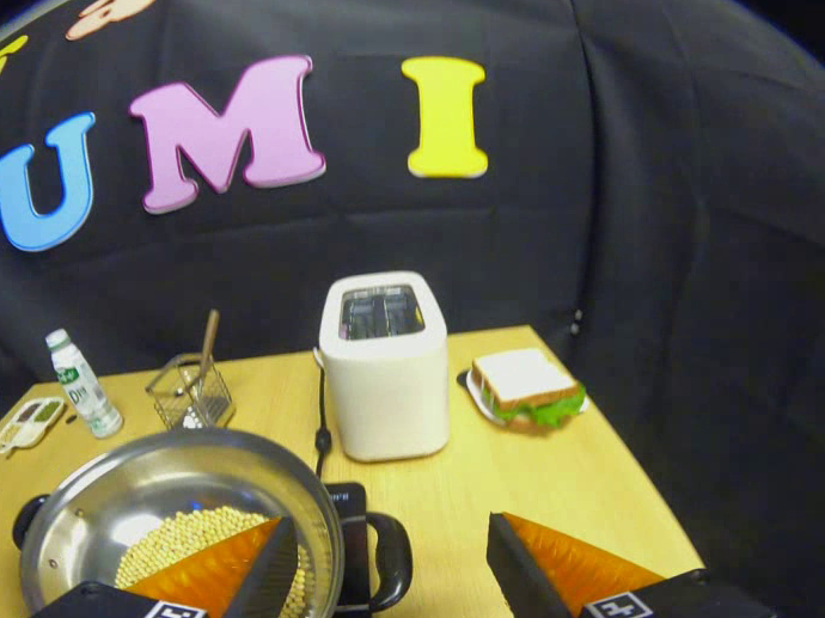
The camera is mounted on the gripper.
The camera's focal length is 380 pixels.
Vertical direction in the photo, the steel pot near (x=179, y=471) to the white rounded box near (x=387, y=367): up.
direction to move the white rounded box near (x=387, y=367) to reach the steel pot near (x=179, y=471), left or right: left
